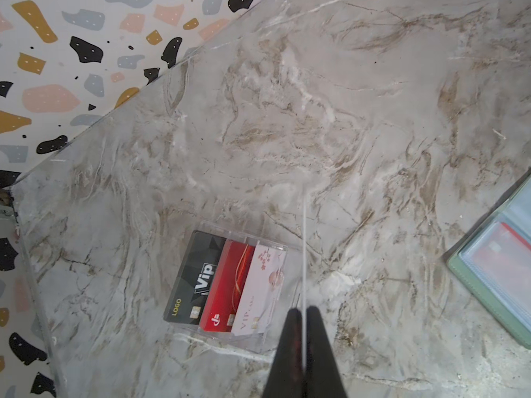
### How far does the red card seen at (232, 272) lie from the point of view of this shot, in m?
About 0.284 metres.

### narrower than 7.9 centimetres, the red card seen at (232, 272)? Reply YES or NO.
YES.

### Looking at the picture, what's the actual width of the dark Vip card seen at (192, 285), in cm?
About 3.5 centimetres.

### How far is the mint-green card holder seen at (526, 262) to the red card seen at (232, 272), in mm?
About 307 millimetres.

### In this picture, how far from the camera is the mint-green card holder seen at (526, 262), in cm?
About 27.6 centimetres.

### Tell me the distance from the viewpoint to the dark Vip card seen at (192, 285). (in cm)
About 28.0 centimetres.

